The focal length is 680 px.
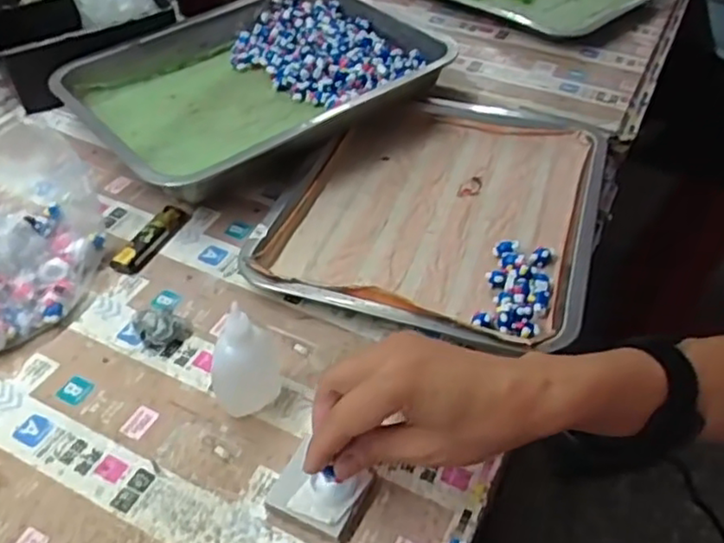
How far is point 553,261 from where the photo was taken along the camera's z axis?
1.754 ft

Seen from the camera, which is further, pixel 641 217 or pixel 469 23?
pixel 641 217

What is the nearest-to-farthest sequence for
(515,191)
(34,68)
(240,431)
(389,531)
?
(389,531) < (240,431) < (515,191) < (34,68)

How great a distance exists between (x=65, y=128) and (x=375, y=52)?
31.8 centimetres

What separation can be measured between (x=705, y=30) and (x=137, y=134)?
0.770m

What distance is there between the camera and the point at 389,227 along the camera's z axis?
1.912 feet

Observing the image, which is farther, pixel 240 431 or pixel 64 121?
pixel 64 121

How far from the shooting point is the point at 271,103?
67.7 cm

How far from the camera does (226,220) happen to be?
0.585 metres

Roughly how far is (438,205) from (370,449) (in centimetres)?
28.5

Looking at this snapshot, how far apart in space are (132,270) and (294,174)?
17.0 centimetres

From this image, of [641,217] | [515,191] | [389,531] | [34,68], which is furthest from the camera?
[641,217]

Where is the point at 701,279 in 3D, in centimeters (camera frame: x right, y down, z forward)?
(65.9, 1.6, 131.0)

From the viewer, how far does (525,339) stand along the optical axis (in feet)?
1.518

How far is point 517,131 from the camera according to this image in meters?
0.654

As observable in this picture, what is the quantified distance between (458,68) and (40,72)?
421 mm

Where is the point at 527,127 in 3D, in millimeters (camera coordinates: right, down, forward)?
(160, -139, 652)

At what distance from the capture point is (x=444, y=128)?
668 millimetres

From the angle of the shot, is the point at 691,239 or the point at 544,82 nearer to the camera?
the point at 544,82

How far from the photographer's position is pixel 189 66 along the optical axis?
2.341 ft

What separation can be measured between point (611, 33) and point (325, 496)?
2.032 feet

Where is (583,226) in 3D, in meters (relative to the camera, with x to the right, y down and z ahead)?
(0.187, -0.038, 0.569)

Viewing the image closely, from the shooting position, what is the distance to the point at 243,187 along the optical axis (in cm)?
61.0
